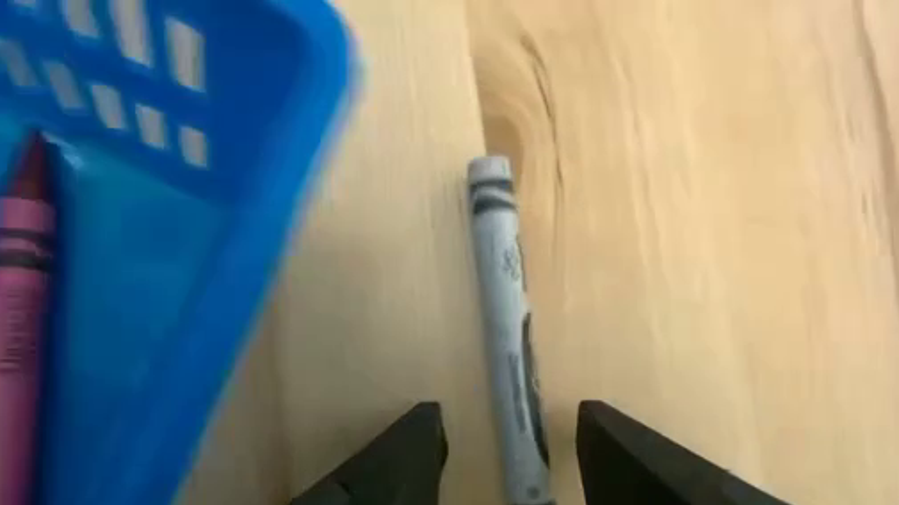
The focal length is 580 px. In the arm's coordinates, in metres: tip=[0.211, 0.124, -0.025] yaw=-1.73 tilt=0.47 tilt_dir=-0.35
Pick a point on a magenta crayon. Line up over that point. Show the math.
Magenta crayon: at (9, 338)
Where the gripper would land: (516, 421)
Gap right in the image ≈ -0.081 m
Gap up in the image ≈ 0.013 m
Image right, in the arm's axes = (cos(yaw), sin(yaw)) = (cos(-1.73), sin(-1.73)) = (-0.159, -0.987)
Image up, in the arm's axes = (-sin(yaw), cos(yaw)) = (0.987, -0.159)
Move = gap right × image right + gap up × image up = -0.081 × (-0.159, -0.987) + 0.013 × (0.987, -0.159) = (0.026, 0.078) m
New position = tip + move = (0.211, 0.124) + (0.026, 0.078) = (0.237, 0.202) m
Distance to move = √(0.026² + 0.078²) = 0.082 m
Lined up to begin with (within 0.02 m)? 0.082 ≥ 0.02, so no
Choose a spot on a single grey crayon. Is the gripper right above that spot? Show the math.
Single grey crayon: at (511, 383)
Where the gripper would land: (516, 421)
Gap right in the image ≈ -0.002 m
Gap up in the image ≈ 0.007 m
Image right, in the arm's axes = (cos(yaw), sin(yaw)) = (cos(-1.73), sin(-1.73)) = (-0.159, -0.987)
Image up, in the arm's axes = (-sin(yaw), cos(yaw)) = (0.987, -0.159)
Move = gap right × image right + gap up × image up = -0.002 × (-0.159, -0.987) + 0.007 × (0.987, -0.159) = (0.007, 0.001) m
New position = tip + move = (0.211, 0.124) + (0.007, 0.001) = (0.218, 0.125) m
Distance to move = √(0.007² + 0.001²) = 0.007 m
Lined up (within 0.02 m)? 0.007 < 0.02, so yes
